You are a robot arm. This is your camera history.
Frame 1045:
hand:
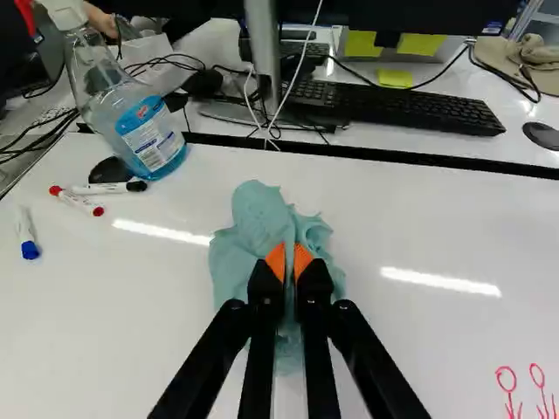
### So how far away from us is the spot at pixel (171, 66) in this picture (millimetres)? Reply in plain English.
As far as I can tell, the spot at pixel (171, 66) is 483 mm from the camera.

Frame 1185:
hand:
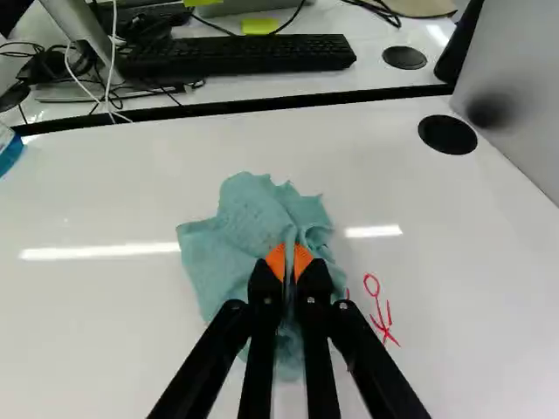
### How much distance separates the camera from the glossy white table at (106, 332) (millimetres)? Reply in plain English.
Relative to the camera, the glossy white table at (106, 332) sits at a depth of 210 mm.

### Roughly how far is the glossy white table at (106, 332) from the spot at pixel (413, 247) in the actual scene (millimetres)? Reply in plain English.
The real-world distance between the glossy white table at (106, 332) and the spot at pixel (413, 247) is approximately 348 mm.

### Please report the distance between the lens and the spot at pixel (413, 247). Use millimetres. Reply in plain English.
The distance between the camera and the spot at pixel (413, 247) comes out to 246 mm.

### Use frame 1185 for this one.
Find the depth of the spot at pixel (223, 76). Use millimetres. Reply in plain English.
In camera coordinates, the spot at pixel (223, 76) has a depth of 408 mm.

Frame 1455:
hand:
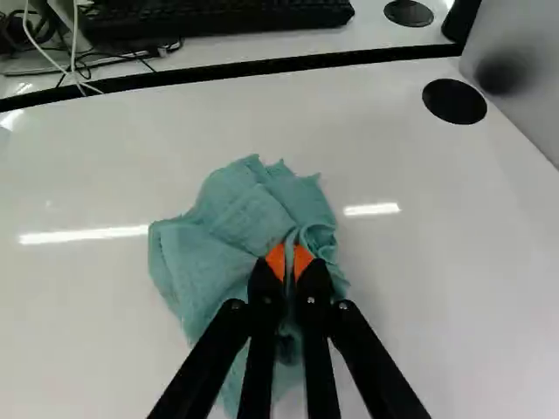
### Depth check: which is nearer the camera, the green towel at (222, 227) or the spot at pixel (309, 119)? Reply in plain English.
The nearer to the camera, of the green towel at (222, 227) and the spot at pixel (309, 119), is the green towel at (222, 227).

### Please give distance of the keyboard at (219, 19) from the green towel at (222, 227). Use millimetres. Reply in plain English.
The vector from the keyboard at (219, 19) to the green towel at (222, 227) has a length of 363 mm.

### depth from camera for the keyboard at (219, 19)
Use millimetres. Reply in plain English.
The range from the camera to the keyboard at (219, 19) is 333 mm.

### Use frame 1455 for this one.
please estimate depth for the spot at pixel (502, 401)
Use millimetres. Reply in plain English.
The range from the camera to the spot at pixel (502, 401) is 164 mm.

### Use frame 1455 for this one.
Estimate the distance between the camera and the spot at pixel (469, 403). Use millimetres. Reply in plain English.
The estimated depth of the spot at pixel (469, 403) from the camera is 166 mm.

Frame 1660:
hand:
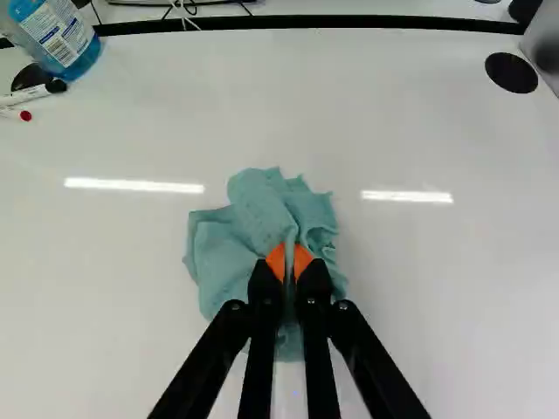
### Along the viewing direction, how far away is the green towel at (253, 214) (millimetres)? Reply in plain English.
The green towel at (253, 214) has a depth from the camera of 199 mm.

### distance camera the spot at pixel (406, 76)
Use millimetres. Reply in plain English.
The depth of the spot at pixel (406, 76) is 327 mm.

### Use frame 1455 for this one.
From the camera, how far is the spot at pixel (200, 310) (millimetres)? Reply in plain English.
Measured from the camera, the spot at pixel (200, 310) is 174 mm away.

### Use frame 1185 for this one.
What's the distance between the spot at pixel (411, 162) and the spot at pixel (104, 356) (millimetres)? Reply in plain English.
The real-world distance between the spot at pixel (411, 162) and the spot at pixel (104, 356) is approximately 435 mm.

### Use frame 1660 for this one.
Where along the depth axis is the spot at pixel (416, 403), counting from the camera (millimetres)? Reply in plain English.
The distance between the lens and the spot at pixel (416, 403) is 78 mm.

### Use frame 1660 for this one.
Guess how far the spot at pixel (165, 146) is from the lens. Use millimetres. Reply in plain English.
The camera depth at the spot at pixel (165, 146) is 301 mm.

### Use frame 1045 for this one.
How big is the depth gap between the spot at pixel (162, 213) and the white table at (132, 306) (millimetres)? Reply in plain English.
The spot at pixel (162, 213) is farther from the camera than the white table at (132, 306) by 79 mm.

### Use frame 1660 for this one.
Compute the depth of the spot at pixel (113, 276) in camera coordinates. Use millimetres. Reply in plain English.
From the lens, the spot at pixel (113, 276) is about 240 mm away.

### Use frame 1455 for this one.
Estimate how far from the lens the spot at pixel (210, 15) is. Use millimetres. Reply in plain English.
Along the camera's viewing axis, the spot at pixel (210, 15) is 328 mm out.

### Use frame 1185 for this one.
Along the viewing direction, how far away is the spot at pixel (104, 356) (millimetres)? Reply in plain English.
The spot at pixel (104, 356) is at a depth of 200 mm.

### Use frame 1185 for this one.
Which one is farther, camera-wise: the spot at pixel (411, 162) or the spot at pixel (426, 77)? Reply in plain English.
Ranking the spot at pixel (411, 162) and the spot at pixel (426, 77) by depth, the farther comes out as the spot at pixel (426, 77).

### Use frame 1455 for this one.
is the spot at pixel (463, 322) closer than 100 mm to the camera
Nope

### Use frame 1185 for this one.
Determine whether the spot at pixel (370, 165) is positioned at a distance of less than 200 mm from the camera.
Nope

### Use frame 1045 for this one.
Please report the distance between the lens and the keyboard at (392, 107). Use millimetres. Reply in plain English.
The keyboard at (392, 107) lies at roughly 419 mm from the camera.

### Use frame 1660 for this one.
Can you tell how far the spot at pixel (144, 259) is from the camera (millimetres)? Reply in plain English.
In camera coordinates, the spot at pixel (144, 259) has a depth of 248 mm.

